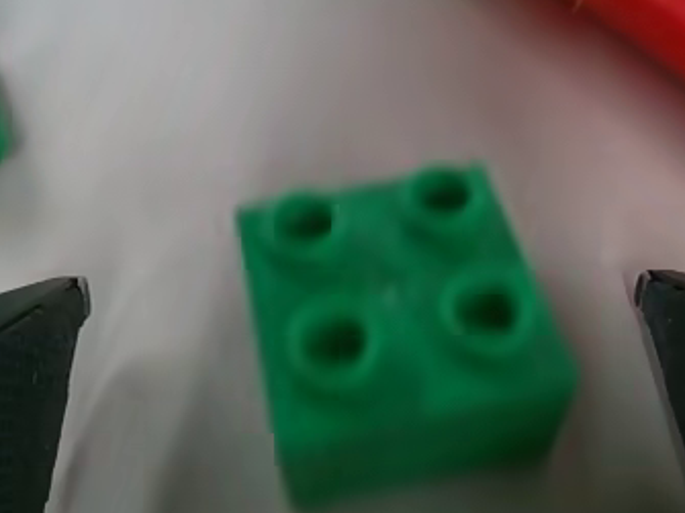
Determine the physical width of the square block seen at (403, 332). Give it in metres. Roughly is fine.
0.03 metres
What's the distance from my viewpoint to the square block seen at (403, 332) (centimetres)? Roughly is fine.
9 centimetres
